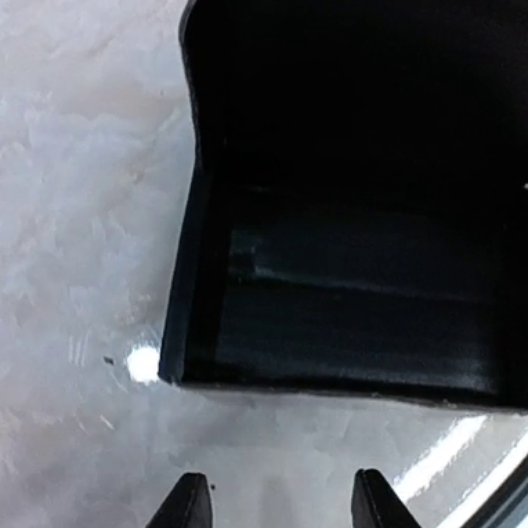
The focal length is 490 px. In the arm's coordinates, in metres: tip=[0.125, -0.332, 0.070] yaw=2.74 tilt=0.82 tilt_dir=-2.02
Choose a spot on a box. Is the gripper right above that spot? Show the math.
Box: at (418, 90)
Going straight down, the gripper lands at: (269, 468)
Error right in the picture ≈ 0.043 m
Error up in the picture ≈ 0.104 m
Picture right, in the arm's axes = (cos(yaw), sin(yaw)) = (cos(2.74), sin(2.74)) = (-0.920, 0.391)
Picture up, in the arm's axes = (-sin(yaw), cos(yaw)) = (-0.391, -0.920)
Move = error right × picture right + error up × picture up = 0.043 × (-0.920, 0.391) + 0.104 × (-0.391, -0.920) = (-0.080, -0.079) m
New position = tip + move = (0.125, -0.332) + (-0.080, -0.079) = (0.045, -0.411) m
Length of the move = √((-0.080)² + (-0.079)²) = 0.112 m
Lined up (within 0.02 m)? 0.112 ≥ 0.02, so no
